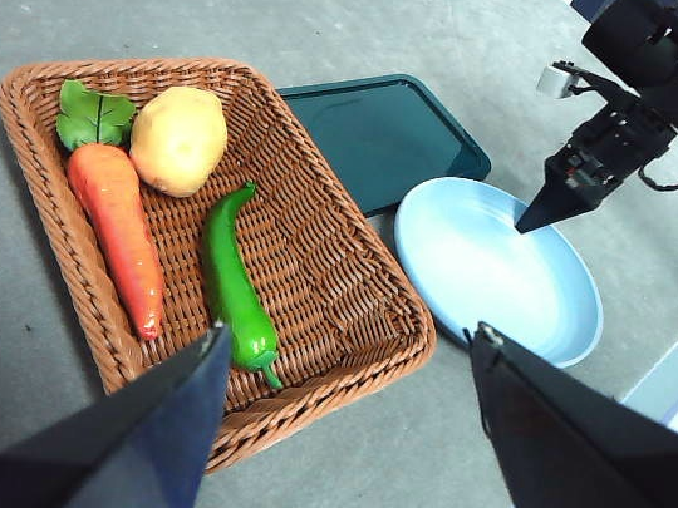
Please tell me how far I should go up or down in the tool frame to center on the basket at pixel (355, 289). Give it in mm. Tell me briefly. Move 108 mm down.
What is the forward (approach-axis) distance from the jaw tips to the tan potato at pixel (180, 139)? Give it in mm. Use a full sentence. Along the gripper's pointing direction, the tan potato at pixel (180, 139) lies ahead of the fingertips by 263 mm.
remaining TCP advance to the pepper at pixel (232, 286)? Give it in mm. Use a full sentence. The pepper at pixel (232, 286) lies ahead of the gripper tips, along the gripper axis, by 204 mm.
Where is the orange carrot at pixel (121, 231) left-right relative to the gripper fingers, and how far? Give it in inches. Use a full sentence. Lining my fingers up with the orange carrot at pixel (121, 231) takes a sideways move of 5.5 in to the left.
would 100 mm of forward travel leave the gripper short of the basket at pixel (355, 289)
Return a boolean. true
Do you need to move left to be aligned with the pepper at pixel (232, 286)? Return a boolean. true
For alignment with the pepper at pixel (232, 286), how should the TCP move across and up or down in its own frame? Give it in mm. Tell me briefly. Shift 74 mm to the left and 86 mm down.
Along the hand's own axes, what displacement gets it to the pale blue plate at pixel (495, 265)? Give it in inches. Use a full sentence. Go 5.2 in to the right, 5.7 in down and 14.3 in forward.
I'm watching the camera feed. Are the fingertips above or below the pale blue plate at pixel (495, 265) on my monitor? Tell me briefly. In the frame, the fingertips are below the pale blue plate at pixel (495, 265).
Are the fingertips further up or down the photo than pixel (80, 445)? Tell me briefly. In the photo, the fingertips appear further up.
